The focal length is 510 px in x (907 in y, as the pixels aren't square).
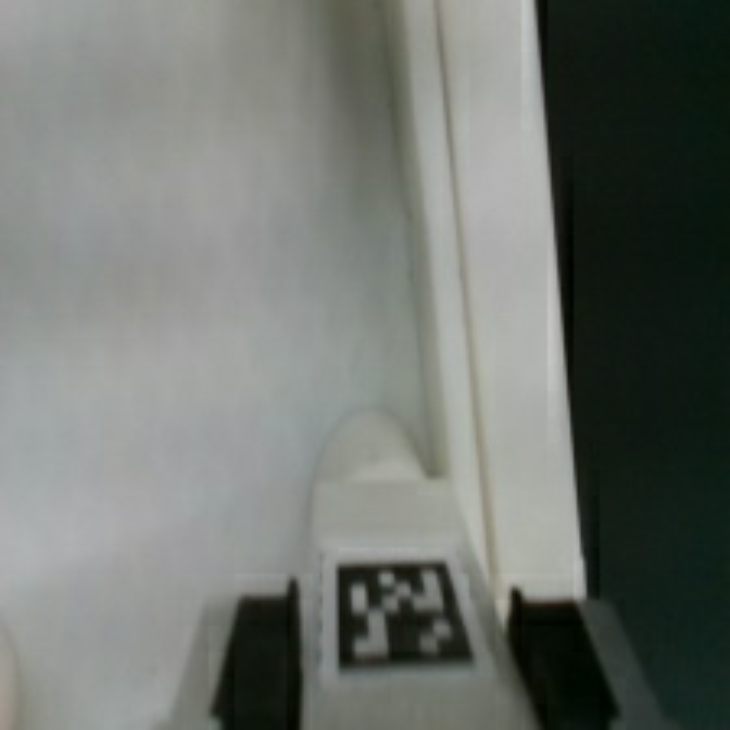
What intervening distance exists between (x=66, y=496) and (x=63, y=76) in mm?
61

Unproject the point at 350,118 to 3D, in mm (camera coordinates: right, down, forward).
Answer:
(-5, -35, 134)

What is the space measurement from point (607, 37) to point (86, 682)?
17.4cm

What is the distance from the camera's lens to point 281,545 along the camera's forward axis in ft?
0.475

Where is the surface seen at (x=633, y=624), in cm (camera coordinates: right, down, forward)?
(8.1, 4.6, 16.0)

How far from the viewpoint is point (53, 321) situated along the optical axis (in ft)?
0.432

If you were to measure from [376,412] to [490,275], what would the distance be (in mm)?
42

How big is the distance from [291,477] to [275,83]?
0.059m

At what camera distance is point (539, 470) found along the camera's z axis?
122 millimetres

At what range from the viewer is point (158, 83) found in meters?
0.128

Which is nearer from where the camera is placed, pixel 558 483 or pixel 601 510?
pixel 558 483

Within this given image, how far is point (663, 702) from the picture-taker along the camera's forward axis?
0.164 metres

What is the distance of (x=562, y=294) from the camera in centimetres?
14.6

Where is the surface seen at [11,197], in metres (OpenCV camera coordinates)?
(-0.089, -0.023, 0.127)

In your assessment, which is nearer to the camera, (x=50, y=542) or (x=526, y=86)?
(x=526, y=86)

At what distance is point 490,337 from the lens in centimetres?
11.8

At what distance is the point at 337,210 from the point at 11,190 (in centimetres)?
8.0

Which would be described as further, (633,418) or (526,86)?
(633,418)

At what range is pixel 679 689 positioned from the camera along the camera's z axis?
164mm

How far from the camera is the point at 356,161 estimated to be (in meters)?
0.136

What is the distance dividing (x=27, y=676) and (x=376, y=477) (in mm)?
103
